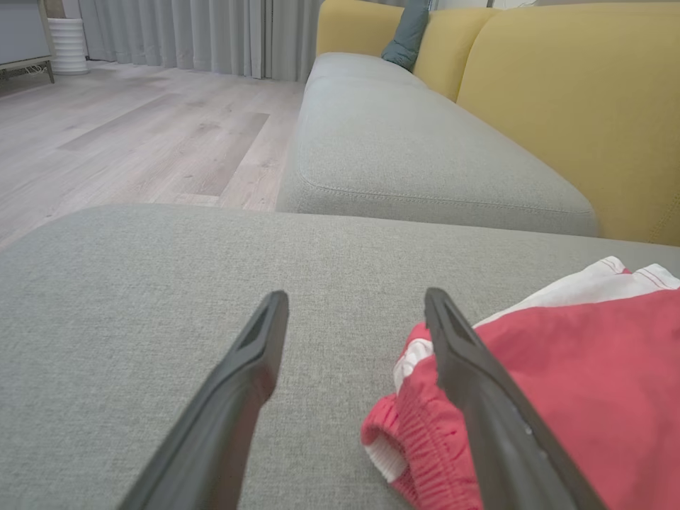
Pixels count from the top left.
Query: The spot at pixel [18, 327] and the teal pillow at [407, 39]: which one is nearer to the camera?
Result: the spot at pixel [18, 327]
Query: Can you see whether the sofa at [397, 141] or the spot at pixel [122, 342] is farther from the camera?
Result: the sofa at [397, 141]
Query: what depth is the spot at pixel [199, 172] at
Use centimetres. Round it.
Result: approx. 134cm
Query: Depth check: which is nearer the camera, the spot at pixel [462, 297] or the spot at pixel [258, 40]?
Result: the spot at pixel [462, 297]
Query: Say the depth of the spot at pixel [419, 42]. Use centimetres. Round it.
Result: approx. 204cm
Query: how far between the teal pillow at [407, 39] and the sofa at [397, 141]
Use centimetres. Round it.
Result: approx. 180cm
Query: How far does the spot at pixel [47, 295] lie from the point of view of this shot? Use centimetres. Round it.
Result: approx. 24cm
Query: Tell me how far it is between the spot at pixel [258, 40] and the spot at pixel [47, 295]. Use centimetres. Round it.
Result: approx. 352cm
